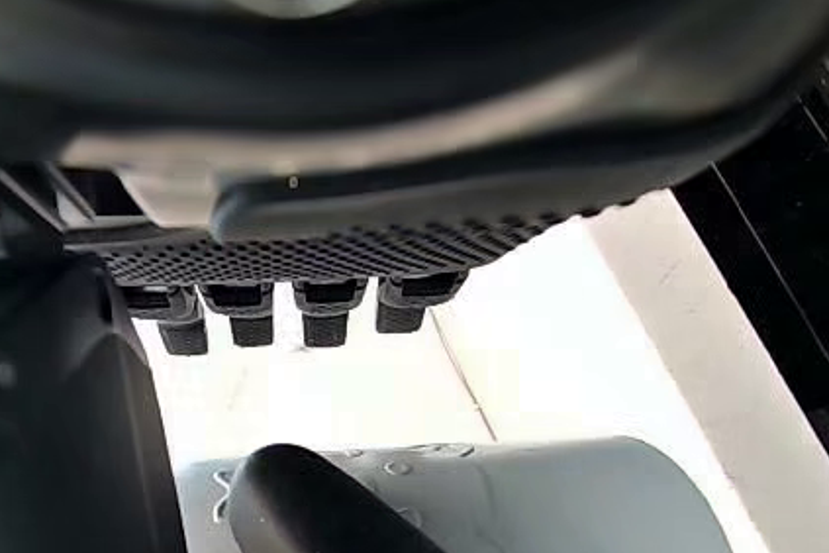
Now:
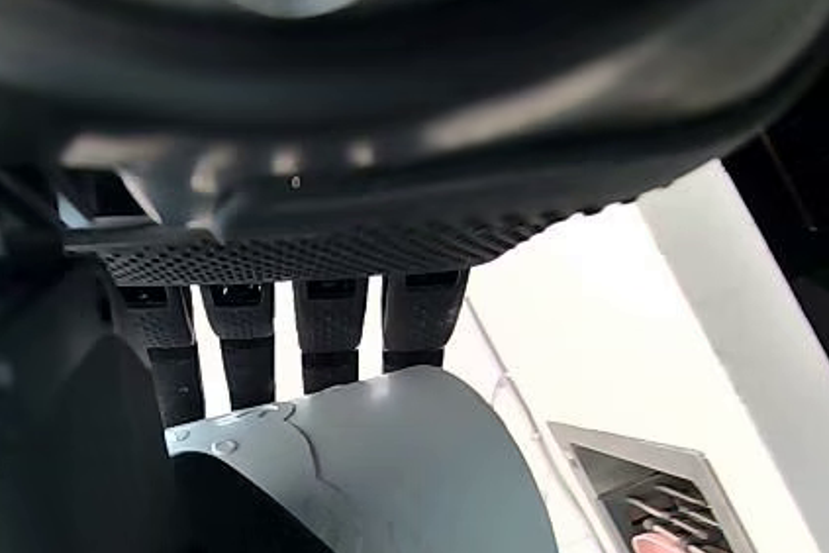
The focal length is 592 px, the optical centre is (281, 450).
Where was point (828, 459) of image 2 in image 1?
out of view
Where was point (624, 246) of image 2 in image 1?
[629, 360]
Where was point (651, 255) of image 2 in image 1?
[657, 371]
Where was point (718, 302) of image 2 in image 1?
[728, 424]
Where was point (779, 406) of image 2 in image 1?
[798, 539]
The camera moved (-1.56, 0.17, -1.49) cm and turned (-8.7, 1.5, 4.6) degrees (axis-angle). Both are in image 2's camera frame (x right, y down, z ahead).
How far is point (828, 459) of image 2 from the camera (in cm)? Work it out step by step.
Match in image 1: out of view, so can't triangulate
Estimated depth: about 27.1 cm
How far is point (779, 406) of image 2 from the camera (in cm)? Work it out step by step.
Match in image 1: (798, 539)
Lens distortion: small
With the camera's turn undone = (798, 539) rotated by (8.7, -1.5, -4.6) degrees = (770, 408)
Disparity in x = 770 - 779 = -9 px, too small to triangulate
Estimated depth: about 27.5 cm
